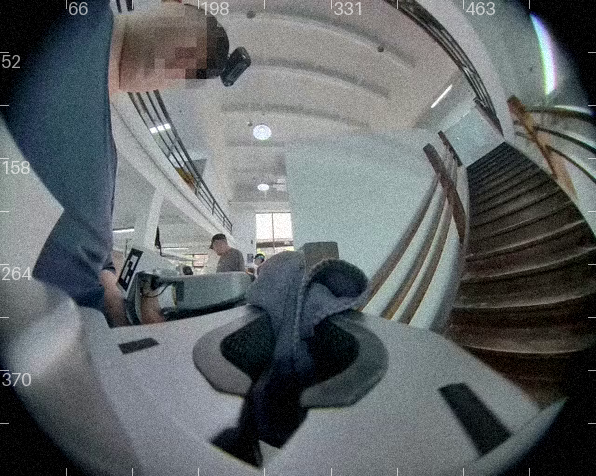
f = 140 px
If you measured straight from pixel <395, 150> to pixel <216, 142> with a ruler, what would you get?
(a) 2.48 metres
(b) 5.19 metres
(b) 5.19 metres
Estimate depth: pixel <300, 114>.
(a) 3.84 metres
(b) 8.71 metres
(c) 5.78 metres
(a) 3.84 metres
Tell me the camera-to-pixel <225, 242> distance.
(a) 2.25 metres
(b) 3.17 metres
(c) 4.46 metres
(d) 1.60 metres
(d) 1.60 metres
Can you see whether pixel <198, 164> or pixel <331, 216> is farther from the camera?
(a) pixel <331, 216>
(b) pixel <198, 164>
(b) pixel <198, 164>
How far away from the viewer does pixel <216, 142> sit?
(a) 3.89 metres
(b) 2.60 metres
(a) 3.89 metres
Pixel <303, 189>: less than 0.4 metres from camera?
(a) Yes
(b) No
(b) No
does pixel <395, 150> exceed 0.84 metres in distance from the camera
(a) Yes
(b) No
(a) Yes
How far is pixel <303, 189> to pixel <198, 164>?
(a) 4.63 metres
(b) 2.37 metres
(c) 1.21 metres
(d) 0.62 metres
(a) 4.63 metres
